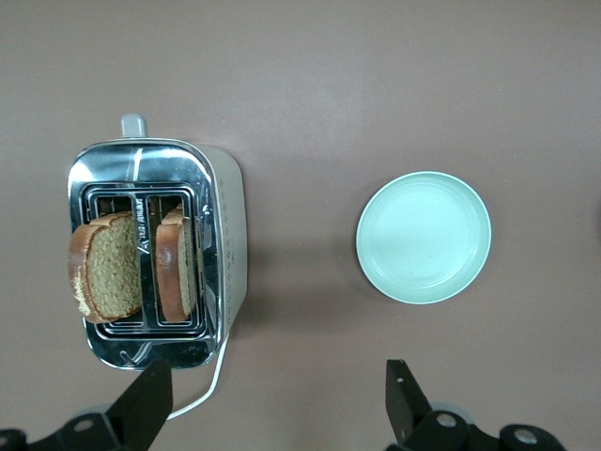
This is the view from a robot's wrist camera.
**To close the horizontal gap between the thinner-looking slice at pixel [103, 254] and the gripper by moving only the thinner-looking slice at pixel [103, 254], should it be shifted left or right?**
right

**To crop the toaster at pixel [145, 176] out of the photo while keeping the thinner-looking slice at pixel [103, 254], which edge should you trim from: top or bottom?**
top

**If this photo were rotated 360 degrees, which side would the mint-green plate at pixel [424, 234] be on, right or left?**
right

